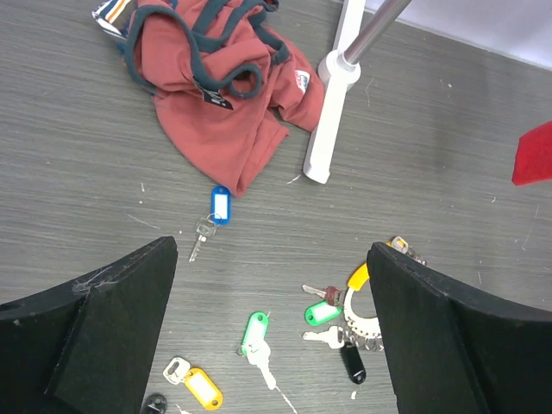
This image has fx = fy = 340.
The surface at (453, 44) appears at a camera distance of 61.3 cm.
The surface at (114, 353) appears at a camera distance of 9.3 cm.
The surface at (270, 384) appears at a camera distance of 36.6 cm.
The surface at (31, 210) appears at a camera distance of 34.4 cm.
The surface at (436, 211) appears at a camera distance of 49.7 cm.
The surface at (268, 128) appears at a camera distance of 41.0 cm.
